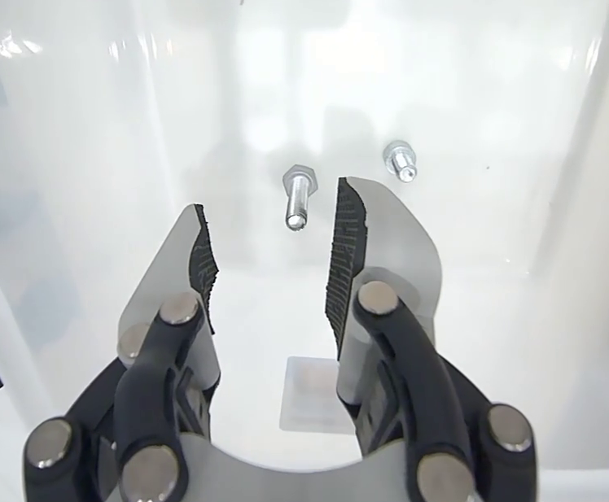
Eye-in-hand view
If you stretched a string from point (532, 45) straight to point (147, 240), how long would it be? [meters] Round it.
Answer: Approximately 0.19 m.
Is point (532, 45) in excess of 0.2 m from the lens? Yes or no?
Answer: No.
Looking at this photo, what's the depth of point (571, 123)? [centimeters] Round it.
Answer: Approximately 15 cm.
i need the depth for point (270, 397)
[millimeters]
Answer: Approximately 254 mm.
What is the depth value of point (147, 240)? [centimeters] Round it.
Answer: Approximately 19 cm.
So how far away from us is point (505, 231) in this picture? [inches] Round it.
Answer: Approximately 7 in.
